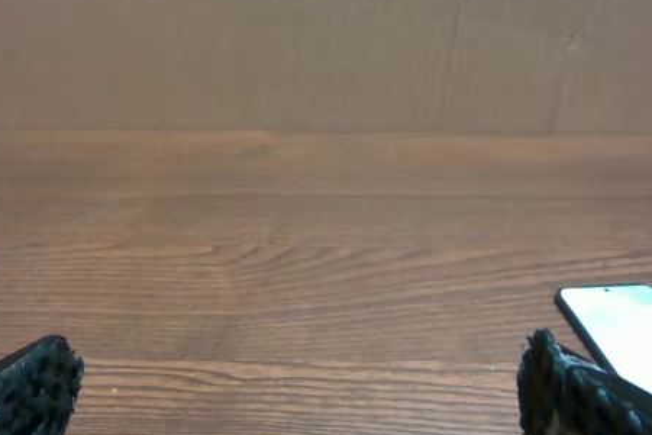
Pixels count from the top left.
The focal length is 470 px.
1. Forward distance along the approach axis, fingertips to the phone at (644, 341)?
around 161 millimetres
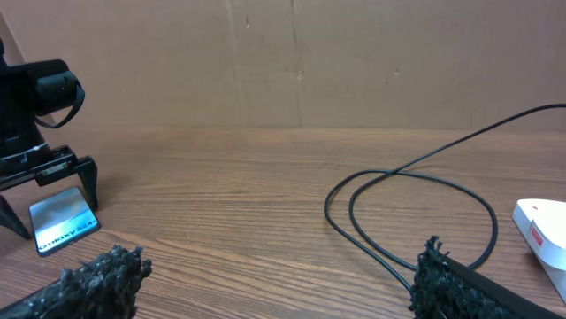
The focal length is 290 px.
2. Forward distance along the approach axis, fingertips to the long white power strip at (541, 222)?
around 148 millimetres
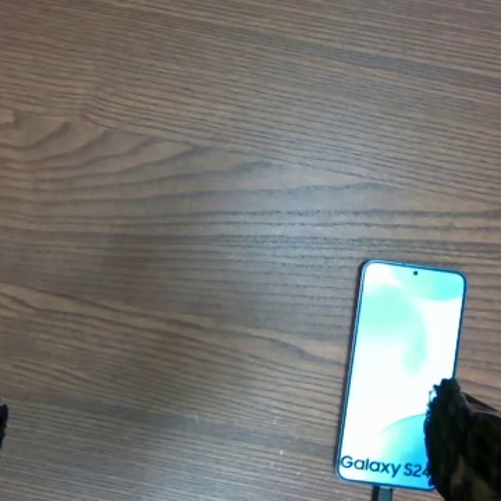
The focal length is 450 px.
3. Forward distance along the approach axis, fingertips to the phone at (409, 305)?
around 199 millimetres
